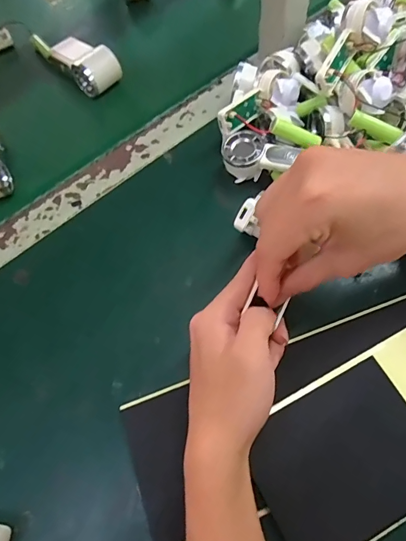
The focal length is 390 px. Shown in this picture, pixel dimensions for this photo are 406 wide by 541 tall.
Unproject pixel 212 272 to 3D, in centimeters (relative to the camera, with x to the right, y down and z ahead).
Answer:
(0.9, 0.2, 35.4)

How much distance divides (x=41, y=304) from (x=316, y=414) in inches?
9.69

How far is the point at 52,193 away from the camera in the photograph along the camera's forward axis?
0.418 meters

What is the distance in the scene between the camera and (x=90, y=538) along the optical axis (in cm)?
27.7

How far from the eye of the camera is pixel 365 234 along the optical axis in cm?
21.7

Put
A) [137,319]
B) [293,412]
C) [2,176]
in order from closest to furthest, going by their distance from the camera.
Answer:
[293,412], [137,319], [2,176]

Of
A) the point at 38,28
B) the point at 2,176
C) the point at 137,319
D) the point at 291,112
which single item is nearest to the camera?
the point at 137,319

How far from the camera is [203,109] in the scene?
44.7 cm

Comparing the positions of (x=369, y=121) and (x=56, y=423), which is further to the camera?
(x=369, y=121)

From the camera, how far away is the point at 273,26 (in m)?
0.427

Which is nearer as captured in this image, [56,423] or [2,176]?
[56,423]

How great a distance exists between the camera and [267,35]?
1.442ft

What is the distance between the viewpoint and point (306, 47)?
0.404 metres

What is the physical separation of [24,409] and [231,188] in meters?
0.269

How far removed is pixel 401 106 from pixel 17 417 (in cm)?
42.9

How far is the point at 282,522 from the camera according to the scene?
0.871 feet

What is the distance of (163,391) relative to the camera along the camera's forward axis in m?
0.314

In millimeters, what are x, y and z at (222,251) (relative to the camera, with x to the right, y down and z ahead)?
(18, -16, 358)

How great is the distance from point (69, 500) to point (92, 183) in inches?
11.44

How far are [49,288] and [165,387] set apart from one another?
0.445 ft

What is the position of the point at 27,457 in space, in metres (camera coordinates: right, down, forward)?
(-0.135, 0.145, 0.300)

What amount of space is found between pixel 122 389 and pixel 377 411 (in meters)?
0.199

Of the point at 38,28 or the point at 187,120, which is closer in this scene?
the point at 187,120
